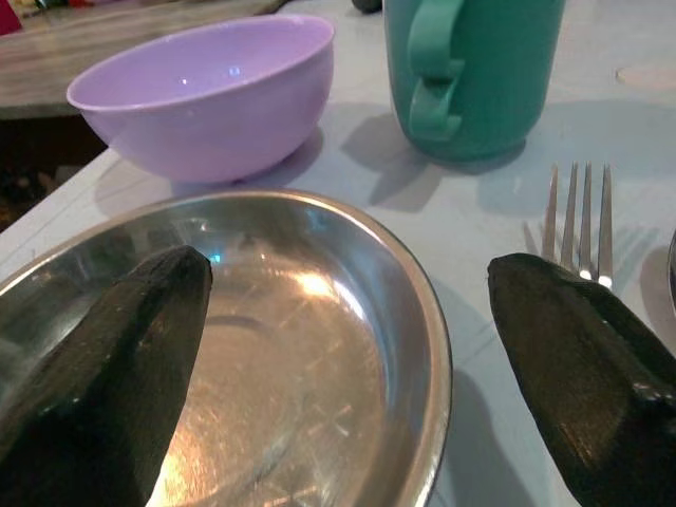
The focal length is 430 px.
**Can you tell how far the surface at (112, 126) is from the camera?
Options: 36cm | 19cm**
19cm

**How far away does the fork located at (586, 227) sit from the point where this was shot?
Options: 8cm | 33cm | 4cm | 17cm**
17cm

**Can you tell how far the surface at (308, 480) is from the camera?
Options: 12cm | 21cm**
12cm

**What depth does the camera see the surface at (454, 265) at?
Options: 4cm | 17cm | 8cm**
17cm

